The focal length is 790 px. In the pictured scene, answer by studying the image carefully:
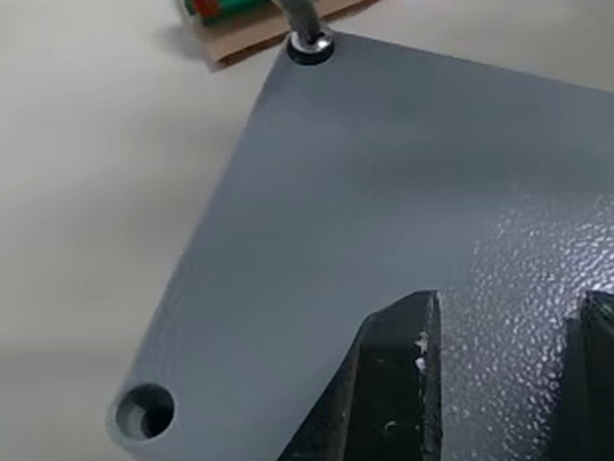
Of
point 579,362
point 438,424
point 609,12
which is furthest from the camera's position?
point 609,12

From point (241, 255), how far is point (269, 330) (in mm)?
13

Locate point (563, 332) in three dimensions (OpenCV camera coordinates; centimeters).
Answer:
(3.4, 1.3, 9.9)

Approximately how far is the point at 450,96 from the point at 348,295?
0.04 m

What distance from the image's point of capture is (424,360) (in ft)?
0.24

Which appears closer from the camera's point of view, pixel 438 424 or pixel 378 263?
pixel 438 424

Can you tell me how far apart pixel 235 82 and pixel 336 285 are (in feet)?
0.40

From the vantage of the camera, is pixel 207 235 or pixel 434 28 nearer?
pixel 207 235

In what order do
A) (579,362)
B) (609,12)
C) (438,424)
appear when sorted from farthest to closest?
(609,12) > (579,362) > (438,424)

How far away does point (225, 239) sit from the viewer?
0.11m

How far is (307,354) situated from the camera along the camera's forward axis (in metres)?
0.10

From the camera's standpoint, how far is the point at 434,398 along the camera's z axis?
0.07 meters

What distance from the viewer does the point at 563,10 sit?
0.22 m

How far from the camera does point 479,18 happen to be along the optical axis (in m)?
0.22

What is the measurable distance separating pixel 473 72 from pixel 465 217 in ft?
0.09

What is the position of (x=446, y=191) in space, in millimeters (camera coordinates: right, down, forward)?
(20, -6, 112)

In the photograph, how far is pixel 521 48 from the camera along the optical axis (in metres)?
0.21

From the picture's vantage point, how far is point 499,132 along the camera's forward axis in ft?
0.38

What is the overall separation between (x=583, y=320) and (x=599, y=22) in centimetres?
14.5

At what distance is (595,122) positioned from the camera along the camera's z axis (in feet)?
0.38

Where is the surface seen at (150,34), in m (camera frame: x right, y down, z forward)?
(-0.043, -0.055, 0.230)

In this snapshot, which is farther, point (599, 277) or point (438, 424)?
point (599, 277)
